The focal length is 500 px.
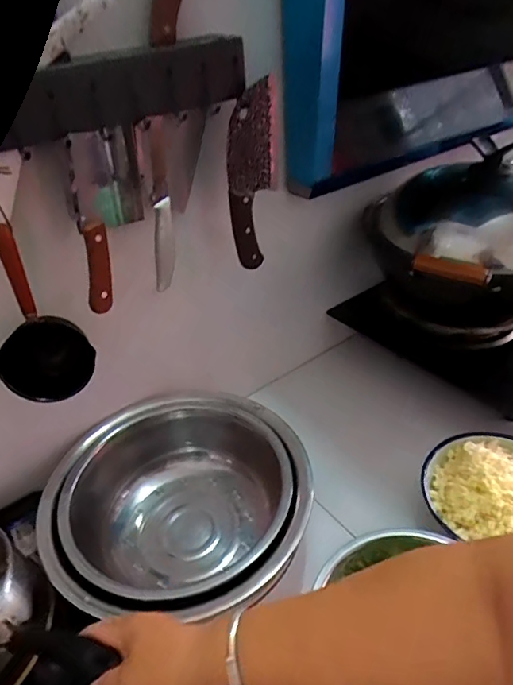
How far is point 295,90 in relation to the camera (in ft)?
2.25

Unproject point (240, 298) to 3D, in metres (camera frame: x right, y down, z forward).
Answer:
(-0.030, -0.081, 0.914)

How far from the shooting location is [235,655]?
1.103ft

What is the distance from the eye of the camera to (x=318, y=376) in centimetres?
94.1

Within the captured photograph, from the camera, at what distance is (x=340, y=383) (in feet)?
3.03

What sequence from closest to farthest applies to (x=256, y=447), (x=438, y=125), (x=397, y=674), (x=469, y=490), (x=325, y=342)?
(x=397, y=674) < (x=469, y=490) < (x=256, y=447) < (x=325, y=342) < (x=438, y=125)

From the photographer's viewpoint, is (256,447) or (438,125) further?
(438,125)

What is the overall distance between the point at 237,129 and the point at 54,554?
0.53m

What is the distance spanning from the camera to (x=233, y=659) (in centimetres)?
33.5

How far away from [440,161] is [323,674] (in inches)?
30.33

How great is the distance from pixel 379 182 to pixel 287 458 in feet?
2.00

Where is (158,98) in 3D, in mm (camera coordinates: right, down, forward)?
(-106, -264, 540)

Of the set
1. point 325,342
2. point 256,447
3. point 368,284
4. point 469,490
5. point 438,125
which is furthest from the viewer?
point 438,125

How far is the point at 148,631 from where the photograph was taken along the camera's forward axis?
38.1cm

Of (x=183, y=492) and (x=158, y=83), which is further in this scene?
(x=183, y=492)

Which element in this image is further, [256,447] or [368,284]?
[368,284]

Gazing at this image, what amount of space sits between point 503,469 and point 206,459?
40.1 centimetres

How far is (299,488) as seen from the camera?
0.61 metres

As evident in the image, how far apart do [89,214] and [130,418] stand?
0.29 meters

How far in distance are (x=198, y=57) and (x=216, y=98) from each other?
0.05m

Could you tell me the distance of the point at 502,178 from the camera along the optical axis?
2.354ft

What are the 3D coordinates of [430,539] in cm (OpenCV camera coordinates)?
(20.3, 23.0, 58.1)

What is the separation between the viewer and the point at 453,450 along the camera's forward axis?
0.69 m
